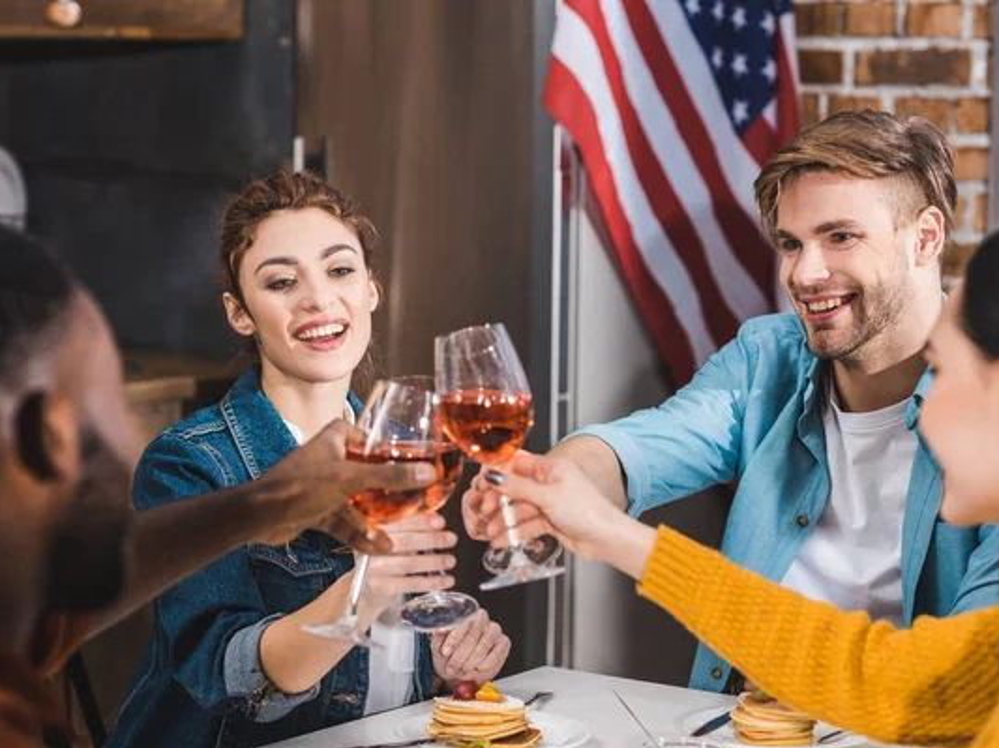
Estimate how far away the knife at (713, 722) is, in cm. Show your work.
Opposite edges: (690, 736), (731, 715)
Physical span across the line of sight ≈ 5.4 cm
Span in the image = √((731 - 690)² + (736 - 715)²) = 46 px
Focal length ≈ 1530 px
Distance = focal length × physical span / span in the image = 1530 × 5.4 / 46 = 179.6 cm
